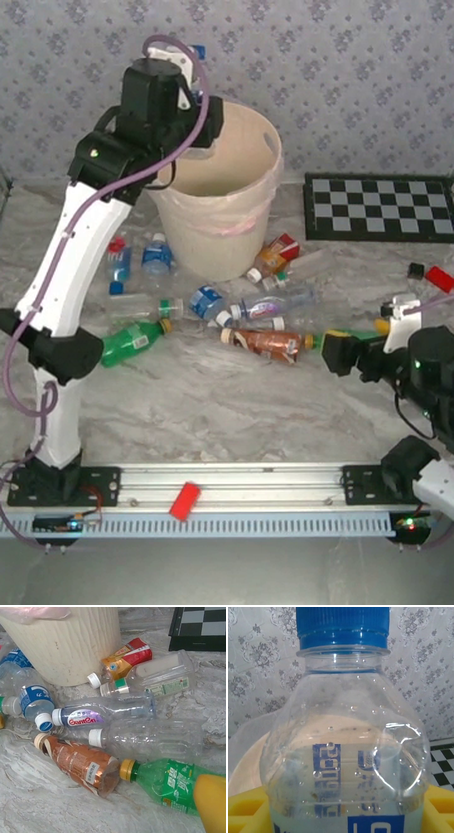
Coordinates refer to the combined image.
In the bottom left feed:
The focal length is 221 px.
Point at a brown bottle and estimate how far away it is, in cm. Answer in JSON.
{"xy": [80, 763], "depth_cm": 31.0}
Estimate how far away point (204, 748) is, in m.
0.33
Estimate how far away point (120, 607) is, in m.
0.63
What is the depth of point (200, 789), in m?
0.09
